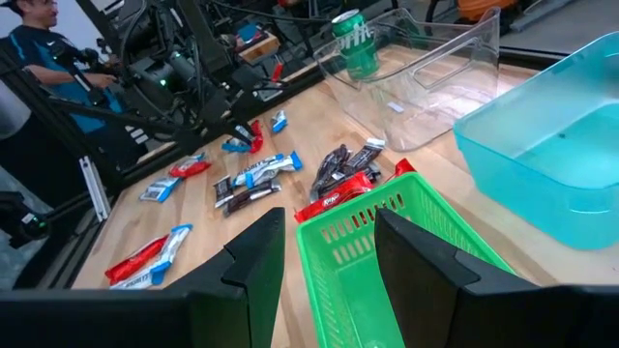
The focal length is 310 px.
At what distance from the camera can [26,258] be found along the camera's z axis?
2388 millimetres

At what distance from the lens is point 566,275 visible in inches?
8.14

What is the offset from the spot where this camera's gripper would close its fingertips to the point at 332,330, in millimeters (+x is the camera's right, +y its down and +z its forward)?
(4, 80, 87)

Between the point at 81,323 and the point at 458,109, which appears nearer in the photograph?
the point at 81,323

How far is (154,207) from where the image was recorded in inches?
22.85

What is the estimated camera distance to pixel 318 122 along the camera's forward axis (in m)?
0.57

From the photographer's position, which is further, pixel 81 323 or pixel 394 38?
pixel 394 38

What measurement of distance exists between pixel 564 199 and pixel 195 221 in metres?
0.43

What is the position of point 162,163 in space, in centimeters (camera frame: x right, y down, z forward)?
(-34.2, -1.9, 73.8)

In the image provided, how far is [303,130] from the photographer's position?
1.865 feet

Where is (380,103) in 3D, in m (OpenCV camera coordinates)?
(0.080, -0.076, 0.352)

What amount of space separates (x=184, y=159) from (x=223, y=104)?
0.918ft

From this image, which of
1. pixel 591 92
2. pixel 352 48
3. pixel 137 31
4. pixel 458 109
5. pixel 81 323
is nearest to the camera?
pixel 81 323

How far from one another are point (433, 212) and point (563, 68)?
187mm

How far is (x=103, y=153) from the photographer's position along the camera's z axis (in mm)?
708

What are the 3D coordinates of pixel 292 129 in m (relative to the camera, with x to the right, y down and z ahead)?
(-0.031, -0.080, 0.592)

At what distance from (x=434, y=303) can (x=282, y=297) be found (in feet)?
0.81

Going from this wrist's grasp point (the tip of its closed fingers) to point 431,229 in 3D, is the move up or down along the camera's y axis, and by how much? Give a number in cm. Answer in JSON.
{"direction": "down", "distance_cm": 2.8}

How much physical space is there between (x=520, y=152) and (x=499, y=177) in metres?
0.08

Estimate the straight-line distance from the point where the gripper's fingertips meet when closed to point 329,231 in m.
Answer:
0.17

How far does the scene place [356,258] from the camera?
11.15 inches

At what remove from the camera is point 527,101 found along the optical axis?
285 mm

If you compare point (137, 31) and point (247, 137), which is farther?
point (247, 137)

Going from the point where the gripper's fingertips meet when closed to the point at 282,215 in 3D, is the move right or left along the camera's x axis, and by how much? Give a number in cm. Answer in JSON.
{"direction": "left", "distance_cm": 1.9}

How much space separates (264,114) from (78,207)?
19.49 inches

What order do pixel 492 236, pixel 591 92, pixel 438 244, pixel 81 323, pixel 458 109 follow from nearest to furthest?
pixel 81 323 → pixel 438 244 → pixel 492 236 → pixel 591 92 → pixel 458 109

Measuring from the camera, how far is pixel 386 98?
13.41 inches
